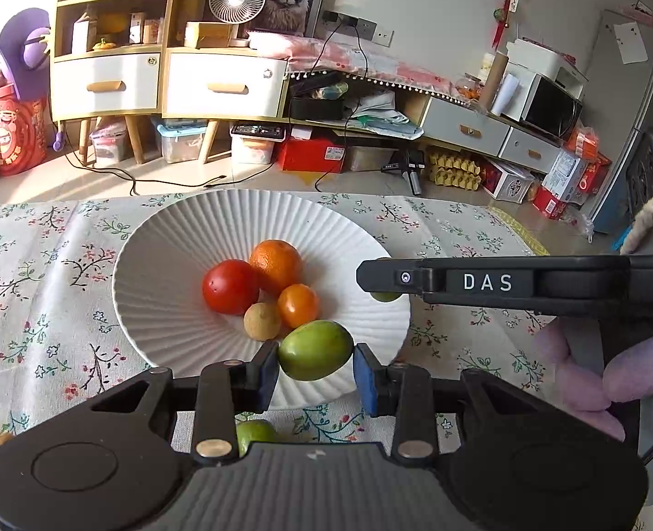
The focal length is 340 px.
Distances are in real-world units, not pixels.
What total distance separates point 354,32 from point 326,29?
0.10 m

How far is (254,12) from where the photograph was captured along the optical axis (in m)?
0.85

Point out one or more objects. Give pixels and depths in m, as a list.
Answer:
- green mango [315,349]: 0.137 m
- white bowl [161,278]: 0.216 m

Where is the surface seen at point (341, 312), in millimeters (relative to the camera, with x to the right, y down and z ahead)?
(11, 34, 248)

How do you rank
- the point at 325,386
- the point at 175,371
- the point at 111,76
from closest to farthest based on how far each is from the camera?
the point at 175,371
the point at 325,386
the point at 111,76

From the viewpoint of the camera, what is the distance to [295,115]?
102.2cm

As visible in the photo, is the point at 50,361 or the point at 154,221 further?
the point at 154,221

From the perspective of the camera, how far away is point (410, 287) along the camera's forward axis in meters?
0.15

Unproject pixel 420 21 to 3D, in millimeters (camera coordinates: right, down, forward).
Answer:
(398, -1015, 1114)

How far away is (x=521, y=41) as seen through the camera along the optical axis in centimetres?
112.4

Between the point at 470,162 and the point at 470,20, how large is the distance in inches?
26.85

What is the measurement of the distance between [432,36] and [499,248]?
1.24 m

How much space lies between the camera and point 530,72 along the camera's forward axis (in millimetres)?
1097

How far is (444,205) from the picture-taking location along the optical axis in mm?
458

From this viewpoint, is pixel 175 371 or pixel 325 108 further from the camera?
pixel 325 108

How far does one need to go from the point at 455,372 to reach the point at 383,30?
136.0 centimetres

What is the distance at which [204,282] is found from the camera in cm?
22.1

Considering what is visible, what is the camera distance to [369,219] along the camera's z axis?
0.39 meters
